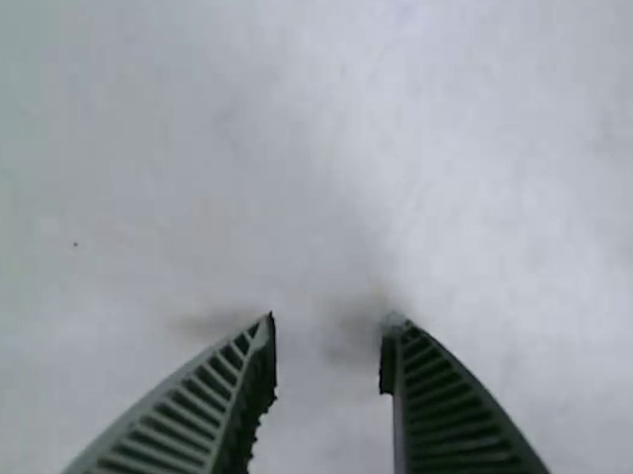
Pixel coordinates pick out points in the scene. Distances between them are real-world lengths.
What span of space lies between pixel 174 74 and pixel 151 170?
22mm

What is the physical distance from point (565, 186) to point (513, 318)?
0.03 m

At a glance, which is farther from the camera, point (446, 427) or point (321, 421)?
point (321, 421)

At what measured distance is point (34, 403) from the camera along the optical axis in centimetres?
14.7

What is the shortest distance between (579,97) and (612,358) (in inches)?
2.51

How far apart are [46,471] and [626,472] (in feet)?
0.52

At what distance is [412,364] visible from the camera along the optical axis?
12.2 centimetres

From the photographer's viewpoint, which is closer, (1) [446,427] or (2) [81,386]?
(1) [446,427]

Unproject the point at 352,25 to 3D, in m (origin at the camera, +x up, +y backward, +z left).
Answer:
(0.043, -0.111, -0.007)

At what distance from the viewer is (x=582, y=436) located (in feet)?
0.47

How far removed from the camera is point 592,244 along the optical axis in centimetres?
12.6

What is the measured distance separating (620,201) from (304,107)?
72 millimetres

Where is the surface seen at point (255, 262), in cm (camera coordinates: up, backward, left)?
(-0.6, -13.3, 1.5)

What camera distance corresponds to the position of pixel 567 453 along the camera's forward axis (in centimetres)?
14.3

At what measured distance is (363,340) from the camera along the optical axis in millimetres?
143

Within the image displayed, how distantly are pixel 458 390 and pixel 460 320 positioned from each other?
0.03 meters

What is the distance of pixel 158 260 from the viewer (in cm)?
12.7

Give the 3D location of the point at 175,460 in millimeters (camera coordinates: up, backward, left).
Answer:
(-39, -96, 25)

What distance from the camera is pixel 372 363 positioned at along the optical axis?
14.5 cm

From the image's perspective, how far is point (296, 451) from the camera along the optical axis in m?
0.15
